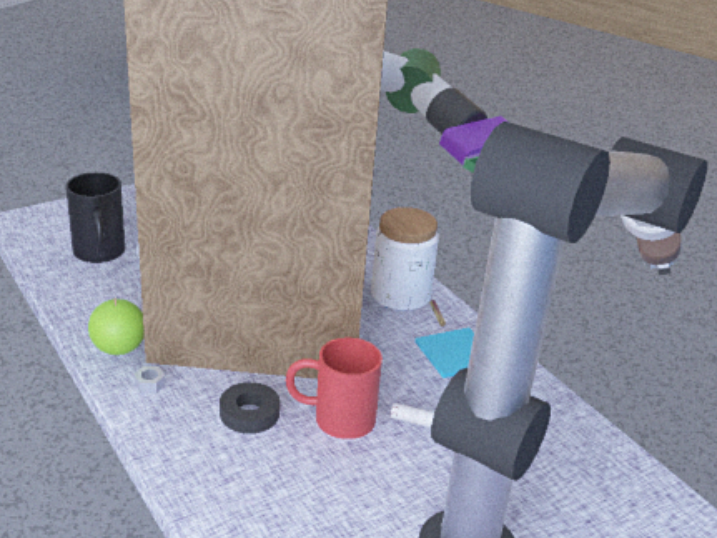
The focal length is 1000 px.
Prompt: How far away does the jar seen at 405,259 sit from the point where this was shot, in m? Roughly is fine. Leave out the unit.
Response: 1.3

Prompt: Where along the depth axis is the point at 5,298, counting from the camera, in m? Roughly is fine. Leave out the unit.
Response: 2.4

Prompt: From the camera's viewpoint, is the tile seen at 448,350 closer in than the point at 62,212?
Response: Yes.

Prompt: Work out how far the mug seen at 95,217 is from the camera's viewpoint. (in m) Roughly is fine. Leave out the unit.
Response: 1.3

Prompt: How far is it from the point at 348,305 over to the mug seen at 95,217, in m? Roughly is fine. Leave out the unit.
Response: 0.4

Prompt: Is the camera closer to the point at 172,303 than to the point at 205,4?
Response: No.

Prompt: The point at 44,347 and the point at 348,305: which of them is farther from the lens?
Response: point at 44,347

